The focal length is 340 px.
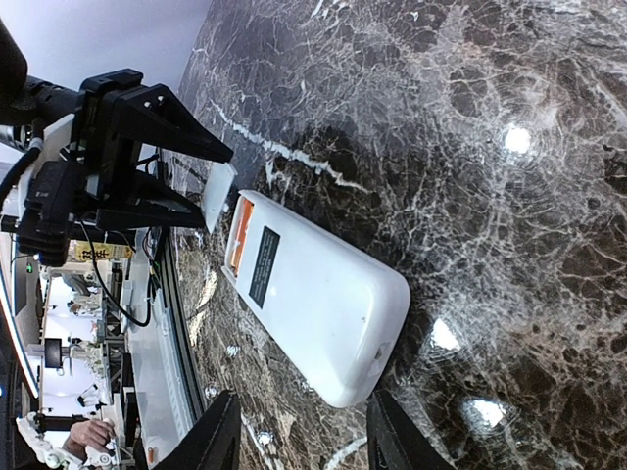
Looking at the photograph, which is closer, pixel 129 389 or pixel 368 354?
pixel 368 354

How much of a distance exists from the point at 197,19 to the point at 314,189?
1.769 feet

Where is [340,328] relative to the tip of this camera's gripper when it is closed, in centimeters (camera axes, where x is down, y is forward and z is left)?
(-2.1, 1.4, -1.2)

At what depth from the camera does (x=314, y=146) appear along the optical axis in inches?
6.47

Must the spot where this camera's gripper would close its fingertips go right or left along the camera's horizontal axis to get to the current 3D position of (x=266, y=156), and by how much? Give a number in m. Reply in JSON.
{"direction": "left", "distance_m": 0.024}

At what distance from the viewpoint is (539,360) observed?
69 millimetres

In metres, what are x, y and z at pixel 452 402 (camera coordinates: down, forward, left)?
(0.052, 0.089, -0.046)

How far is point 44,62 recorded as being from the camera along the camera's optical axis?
43.5 centimetres

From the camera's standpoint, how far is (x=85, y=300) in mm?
2972

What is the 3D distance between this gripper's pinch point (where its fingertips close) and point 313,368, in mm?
24

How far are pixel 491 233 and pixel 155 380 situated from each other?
1.690 ft

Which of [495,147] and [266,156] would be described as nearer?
[495,147]

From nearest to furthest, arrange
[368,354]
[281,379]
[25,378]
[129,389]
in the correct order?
[368,354]
[281,379]
[129,389]
[25,378]

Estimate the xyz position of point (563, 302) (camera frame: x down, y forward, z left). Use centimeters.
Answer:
(1.7, 6.6, -6.5)

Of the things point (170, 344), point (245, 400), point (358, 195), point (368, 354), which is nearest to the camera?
point (368, 354)

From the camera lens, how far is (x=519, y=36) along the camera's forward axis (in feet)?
0.253

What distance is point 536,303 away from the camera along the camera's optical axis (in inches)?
2.85

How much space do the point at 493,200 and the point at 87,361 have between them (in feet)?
12.186

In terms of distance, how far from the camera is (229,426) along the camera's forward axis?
0.262ft

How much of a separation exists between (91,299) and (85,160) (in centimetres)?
357.5

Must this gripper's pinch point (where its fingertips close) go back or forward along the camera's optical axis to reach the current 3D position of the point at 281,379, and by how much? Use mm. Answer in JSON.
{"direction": "forward", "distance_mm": 74}

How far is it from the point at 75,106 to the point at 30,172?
0.199ft

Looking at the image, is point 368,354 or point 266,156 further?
point 266,156

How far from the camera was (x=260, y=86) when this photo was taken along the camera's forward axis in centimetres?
23.1

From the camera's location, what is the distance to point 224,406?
8.0cm

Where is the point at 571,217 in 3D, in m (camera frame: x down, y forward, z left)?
(-0.005, 0.066, -0.068)
